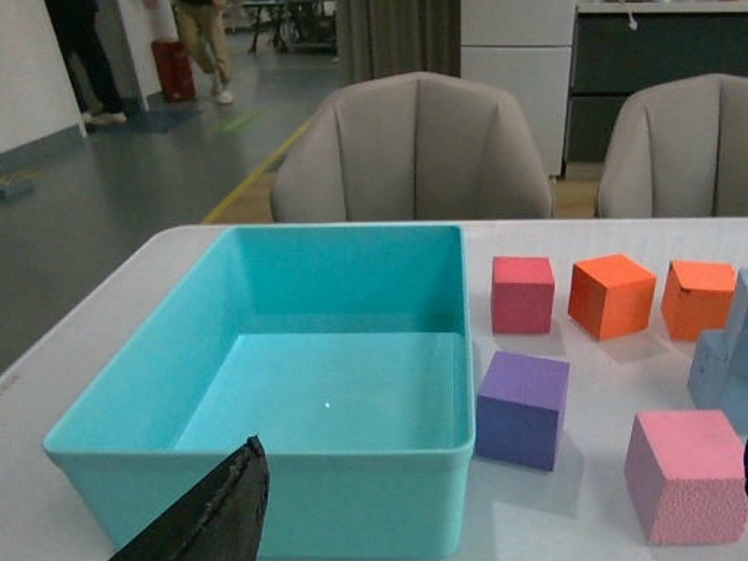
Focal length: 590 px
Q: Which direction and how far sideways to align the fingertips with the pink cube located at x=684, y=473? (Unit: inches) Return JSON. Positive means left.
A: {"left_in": -5.4}
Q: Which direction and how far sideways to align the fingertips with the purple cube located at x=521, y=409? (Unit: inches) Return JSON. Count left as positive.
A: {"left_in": -2.0}
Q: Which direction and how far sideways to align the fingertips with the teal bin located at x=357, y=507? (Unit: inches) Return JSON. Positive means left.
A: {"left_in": 2.1}
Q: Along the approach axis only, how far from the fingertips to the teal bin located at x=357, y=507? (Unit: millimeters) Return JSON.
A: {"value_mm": 156}
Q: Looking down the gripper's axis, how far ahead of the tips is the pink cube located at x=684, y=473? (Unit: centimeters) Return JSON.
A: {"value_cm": 17.3}
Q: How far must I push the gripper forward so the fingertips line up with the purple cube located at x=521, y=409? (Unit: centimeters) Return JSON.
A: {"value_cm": 24.1}
